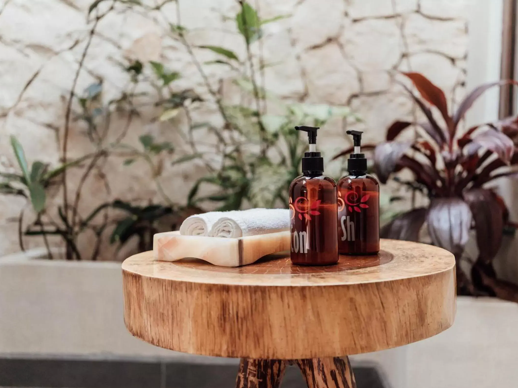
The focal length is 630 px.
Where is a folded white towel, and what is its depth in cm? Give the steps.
Position in the image: (251, 222)
Edge pixels: (211, 228), (289, 218)
Span in the image = sqrt((289 - 211)**2 + (228 - 218)**2) = 79 px
Real span ~ 11.7 cm
Depth = focal length * real span / span in the image = 630 * 11.7 / 79 = 93.3 cm
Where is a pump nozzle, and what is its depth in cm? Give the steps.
Position in the image: (312, 153)
Edge pixels: (307, 126), (314, 173)
Span in the image = sqrt((314 - 307)**2 + (173 - 126)**2) = 48 px
Real span ~ 6.6 cm
Depth = focal length * real span / span in the image = 630 * 6.6 / 48 = 86.6 cm
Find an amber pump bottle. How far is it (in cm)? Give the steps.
Position in the image: (313, 210)
Edge pixels: (310, 127), (314, 265)
Span in the image = sqrt((314 - 310)**2 + (265 - 127)**2) = 138 px
Real span ~ 19.0 cm
Depth = focal length * real span / span in the image = 630 * 19.0 / 138 = 86.7 cm
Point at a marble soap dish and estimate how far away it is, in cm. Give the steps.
Position in the image: (219, 248)
Edge pixels: (155, 248), (289, 247)
Span in the image = sqrt((289 - 155)**2 + (248 - 247)**2) = 134 px
Real span ~ 19.1 cm
Depth = focal length * real span / span in the image = 630 * 19.1 / 134 = 89.8 cm
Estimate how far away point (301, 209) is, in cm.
86.5
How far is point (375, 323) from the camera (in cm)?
74.0
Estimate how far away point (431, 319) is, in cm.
78.6
